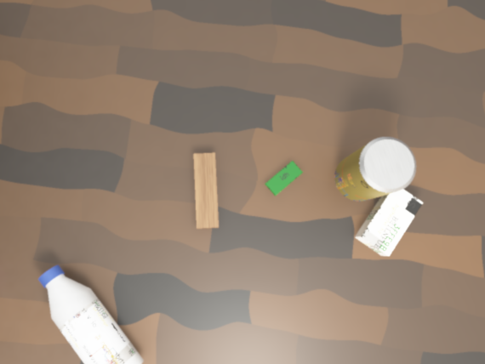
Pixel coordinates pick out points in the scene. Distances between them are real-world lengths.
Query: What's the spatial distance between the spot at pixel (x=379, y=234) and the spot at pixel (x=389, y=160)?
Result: around 12.5 centimeters
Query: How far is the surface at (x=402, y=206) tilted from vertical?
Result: around 90 degrees
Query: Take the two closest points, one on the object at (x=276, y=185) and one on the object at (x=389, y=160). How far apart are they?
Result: around 4.5 centimeters
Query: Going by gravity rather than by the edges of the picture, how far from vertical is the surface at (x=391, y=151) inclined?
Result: around 90 degrees
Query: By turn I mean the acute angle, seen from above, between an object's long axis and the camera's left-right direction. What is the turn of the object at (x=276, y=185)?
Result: around 41 degrees
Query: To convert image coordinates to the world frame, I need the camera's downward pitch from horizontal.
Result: around 82 degrees
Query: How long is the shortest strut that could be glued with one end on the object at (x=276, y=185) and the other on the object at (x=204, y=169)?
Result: around 6.8 centimeters
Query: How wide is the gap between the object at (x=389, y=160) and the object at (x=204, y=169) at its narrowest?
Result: around 16.6 centimeters
